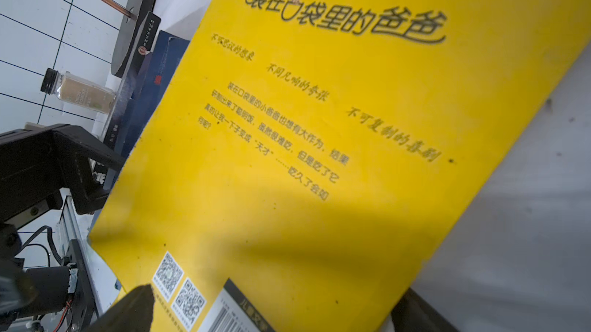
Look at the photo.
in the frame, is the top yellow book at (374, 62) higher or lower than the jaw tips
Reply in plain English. In the frame, the top yellow book at (374, 62) appears higher than the jaw tips.
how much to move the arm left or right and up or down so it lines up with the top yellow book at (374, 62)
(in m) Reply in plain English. Getting the TCP in line with the top yellow book takes 0.036 m to the right and 0.078 m up.
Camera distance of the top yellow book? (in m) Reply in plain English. Looking through the camera, the top yellow book is about 0.087 m away.
